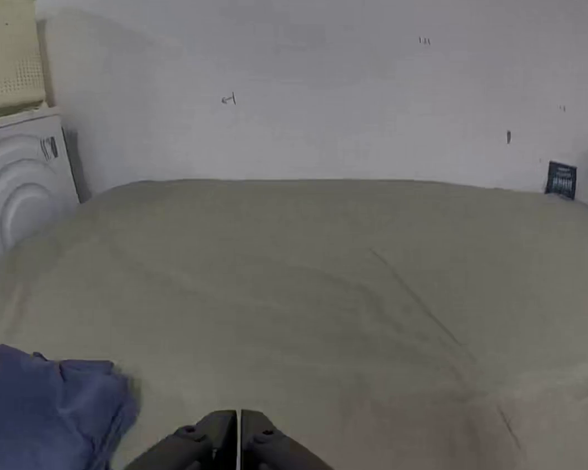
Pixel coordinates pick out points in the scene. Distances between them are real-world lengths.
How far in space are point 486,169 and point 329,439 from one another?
1116 millimetres

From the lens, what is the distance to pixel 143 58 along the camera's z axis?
0.90 meters

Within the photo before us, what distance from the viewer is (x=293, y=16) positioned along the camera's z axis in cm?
84.8

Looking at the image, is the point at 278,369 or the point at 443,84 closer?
the point at 278,369

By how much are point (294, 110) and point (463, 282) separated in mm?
762

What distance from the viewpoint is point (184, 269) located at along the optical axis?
0.44 metres

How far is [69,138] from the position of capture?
3.268 feet

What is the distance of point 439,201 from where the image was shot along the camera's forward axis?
0.78 m

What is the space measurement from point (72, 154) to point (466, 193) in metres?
1.40

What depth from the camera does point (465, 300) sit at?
36.6 centimetres

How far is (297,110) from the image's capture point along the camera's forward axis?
0.97 metres

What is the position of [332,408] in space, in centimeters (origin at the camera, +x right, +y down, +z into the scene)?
(3.5, 13.8, 22.8)

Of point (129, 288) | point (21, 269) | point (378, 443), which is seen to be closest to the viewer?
point (378, 443)

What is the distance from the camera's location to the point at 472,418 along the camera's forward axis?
21.0 cm

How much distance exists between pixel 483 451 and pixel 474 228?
1.663ft

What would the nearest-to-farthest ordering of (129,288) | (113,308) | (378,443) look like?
(378,443)
(113,308)
(129,288)

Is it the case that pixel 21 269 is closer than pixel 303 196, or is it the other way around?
pixel 21 269

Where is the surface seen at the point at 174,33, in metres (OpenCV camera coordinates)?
(-0.357, -0.681, 0.865)

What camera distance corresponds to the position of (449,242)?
53.3cm

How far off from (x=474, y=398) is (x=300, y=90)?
93.8cm

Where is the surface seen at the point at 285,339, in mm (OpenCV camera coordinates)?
(-7, 105, 306)

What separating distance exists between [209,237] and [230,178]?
0.55m

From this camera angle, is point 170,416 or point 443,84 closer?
point 170,416
